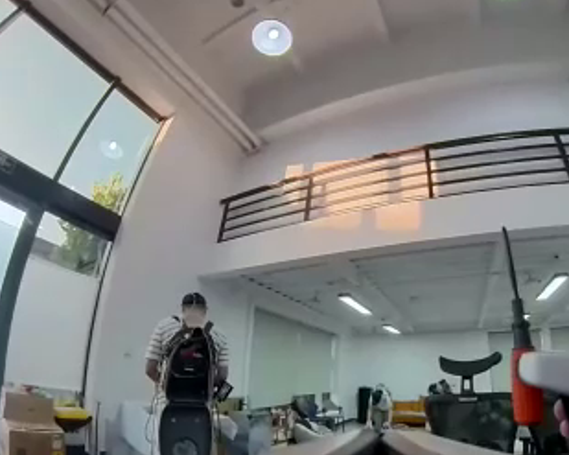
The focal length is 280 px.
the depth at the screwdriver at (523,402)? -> 0.12m
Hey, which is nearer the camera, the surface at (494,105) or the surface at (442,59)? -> the surface at (494,105)
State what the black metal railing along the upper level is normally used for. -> keeping people from falling
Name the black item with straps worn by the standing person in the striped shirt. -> a backpack
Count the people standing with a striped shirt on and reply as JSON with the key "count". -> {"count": 1}
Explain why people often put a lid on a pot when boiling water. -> A lid traps heat so the water boils faster.
